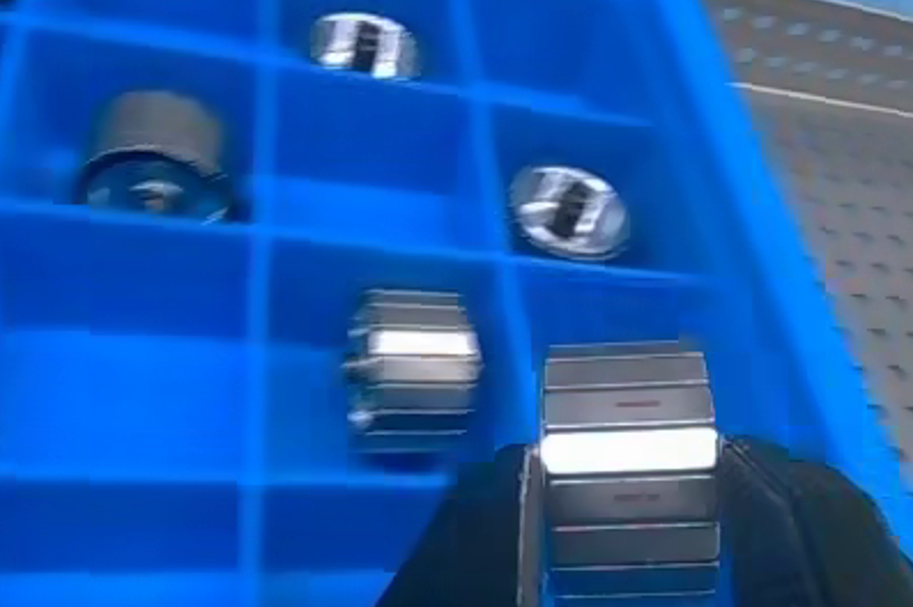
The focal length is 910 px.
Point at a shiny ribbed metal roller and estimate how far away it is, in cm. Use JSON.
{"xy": [631, 440], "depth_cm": 10.1}
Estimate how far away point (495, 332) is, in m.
0.187
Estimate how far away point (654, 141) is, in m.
0.232
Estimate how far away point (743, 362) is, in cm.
18.9
